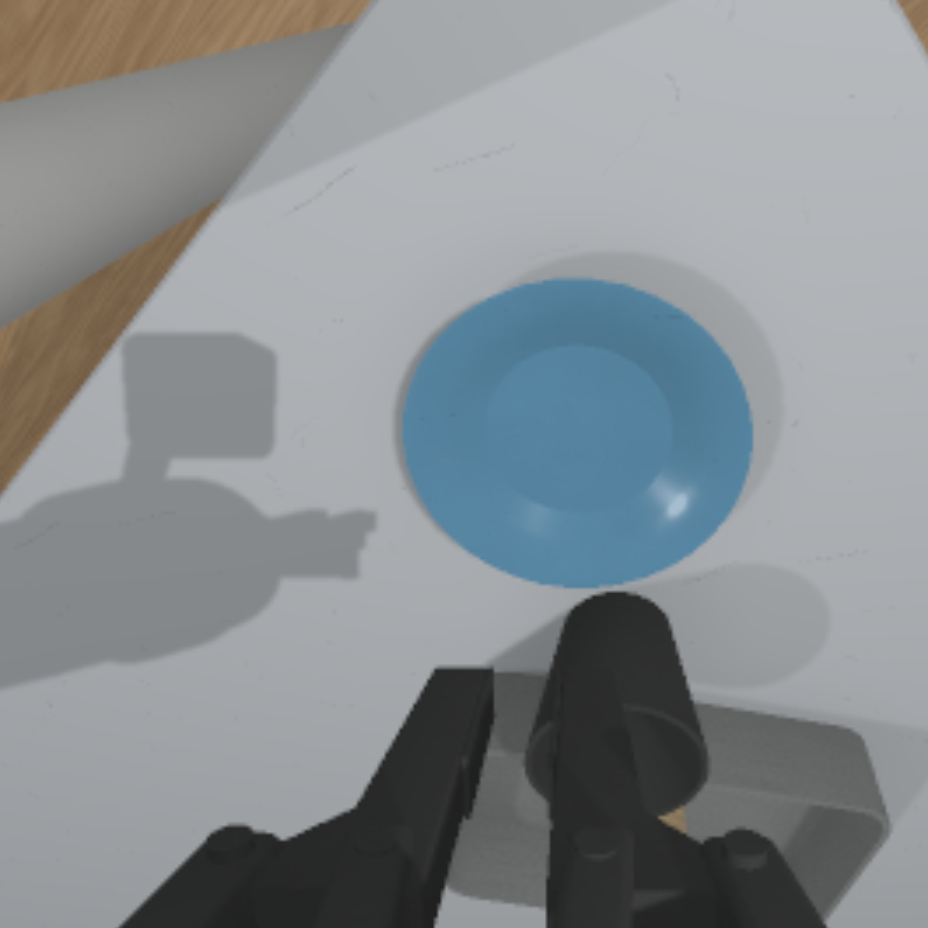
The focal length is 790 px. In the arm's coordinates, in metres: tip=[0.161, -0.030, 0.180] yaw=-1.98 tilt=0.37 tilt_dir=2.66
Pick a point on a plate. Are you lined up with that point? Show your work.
Plate: at (579, 432)
Spot straight below the gripper: (577, 285)
Gap right in the image ≈ 0.000 m
Gap up in the image ≈ -0.070 m
Image right, in the arm's axes = (cos(yaw), sin(yaw)) = (cos(-1.98), sin(-1.98)) = (-0.398, -0.917)
Image up, in the arm's axes = (-sin(yaw), cos(yaw)) = (0.917, -0.398)
Move = gap right × image right + gap up × image up = 0.000 × (-0.398, -0.917) + (-0.070) × (0.917, -0.398) = (-0.064, 0.028) m
Goal = tip + move = (0.161, -0.030) + (-0.064, 0.028) = (0.097, -0.002) m
Distance to move = √((-0.064)² + 0.028²) = 0.070 m
Lined up (within 0.02 m)? 0.070 ≥ 0.02, so no
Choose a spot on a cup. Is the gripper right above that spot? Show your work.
Cup: at (646, 684)
Spot straight below the gripper: (577, 285)
Gap right in the image ≈ 0.032 m
Gap up in the image ≈ -0.155 m
Image right, in the arm's axes = (cos(yaw), sin(yaw)) = (cos(-1.98), sin(-1.98)) = (-0.398, -0.917)
Image up, in the arm's axes = (-sin(yaw), cos(yaw)) = (0.917, -0.398)
Move = gap right × image right + gap up × image up = 0.032 × (-0.398, -0.917) + (-0.155) × (0.917, -0.398) = (-0.155, 0.032) m
Goal = tip + move = (0.161, -0.030) + (-0.155, 0.032) = (0.006, 0.002) m
Distance to move = √((-0.155)² + 0.032²) = 0.158 m
Lined up (within 0.02 m)? 0.158 ≥ 0.02, so no
